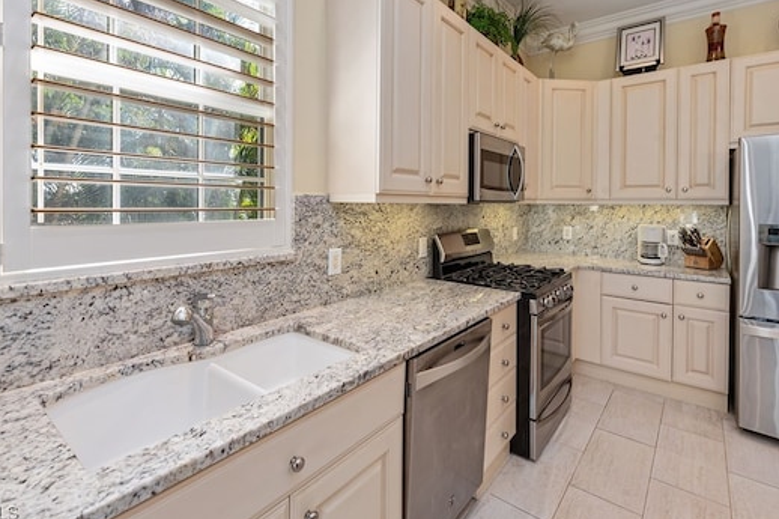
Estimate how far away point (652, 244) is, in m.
3.098
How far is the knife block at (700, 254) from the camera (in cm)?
282.0
